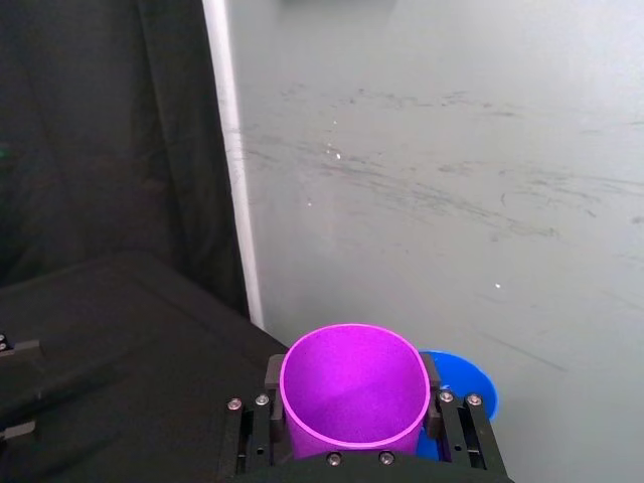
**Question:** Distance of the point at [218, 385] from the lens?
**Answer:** 18.2 in

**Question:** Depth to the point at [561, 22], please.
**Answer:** 16.3 in

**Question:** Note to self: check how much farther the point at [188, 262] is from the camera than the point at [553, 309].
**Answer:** 15.6 in

